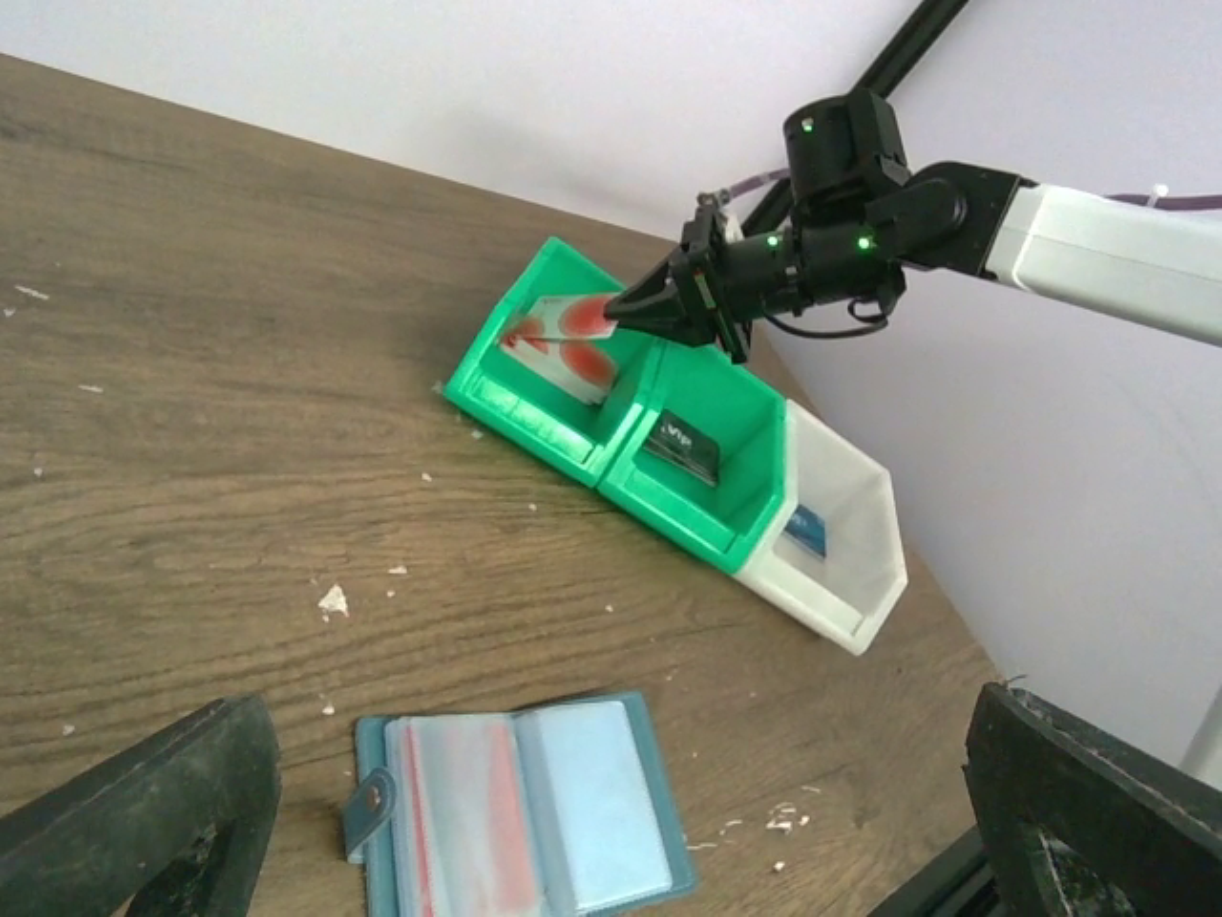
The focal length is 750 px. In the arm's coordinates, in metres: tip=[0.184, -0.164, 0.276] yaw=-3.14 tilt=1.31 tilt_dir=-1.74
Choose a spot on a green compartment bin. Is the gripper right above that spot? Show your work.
Green compartment bin: pixel (680, 507)
Going straight down, the gripper lands: below the picture
Error right in the picture ≈ 0.188 m
Error up in the picture ≈ 0.322 m
Picture right, in the arm's axes = (cos(yaw), sin(yaw)) = (cos(-3.14), sin(-3.14)) = (-1.000, -0.002)
Picture up, in the arm's axes = (-sin(yaw), cos(yaw)) = (0.002, -1.000)
Move = error right × picture right + error up × picture up = 0.188 × (-1.000, -0.002) + 0.322 × (0.002, -1.000) = (-0.187, -0.322) m
Target = tip + move = (0.184, -0.164) + (-0.187, -0.322) = (-0.003, -0.486) m
Length of the move = √((-0.187)² + (-0.322)²) = 0.372 m
Lined up (within 0.02 m)? 0.372 ≥ 0.02, so no
